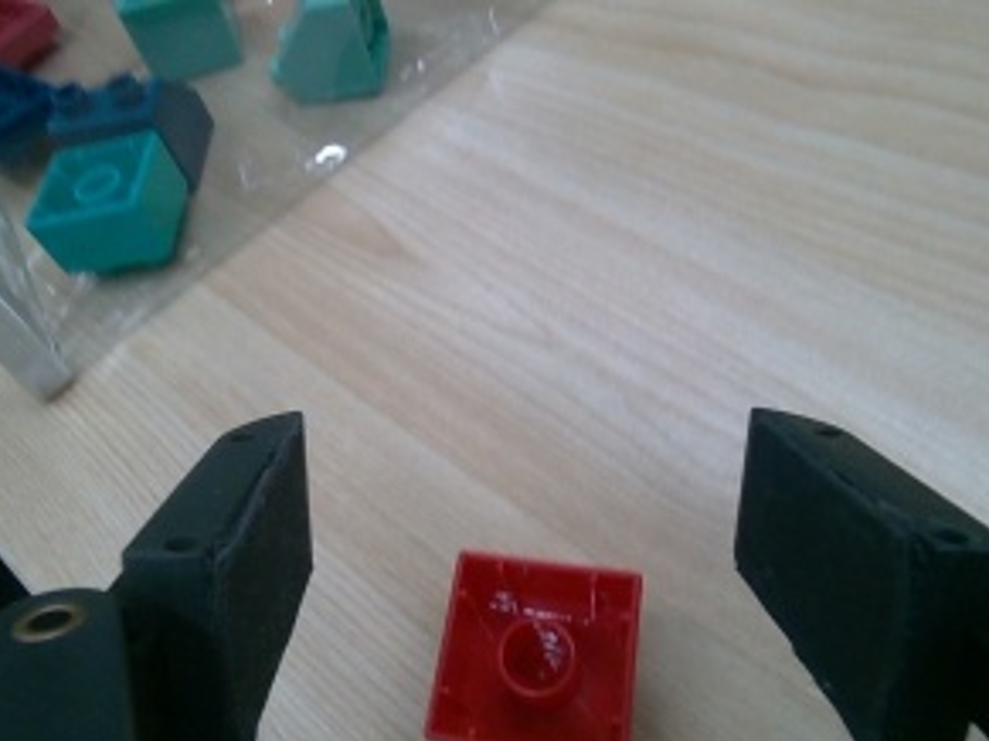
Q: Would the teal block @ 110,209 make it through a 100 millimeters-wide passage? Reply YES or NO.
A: YES
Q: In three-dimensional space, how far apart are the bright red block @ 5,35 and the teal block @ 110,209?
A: 135 millimeters
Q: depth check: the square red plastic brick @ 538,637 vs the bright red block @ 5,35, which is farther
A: the bright red block
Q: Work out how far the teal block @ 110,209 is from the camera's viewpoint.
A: 192 millimeters
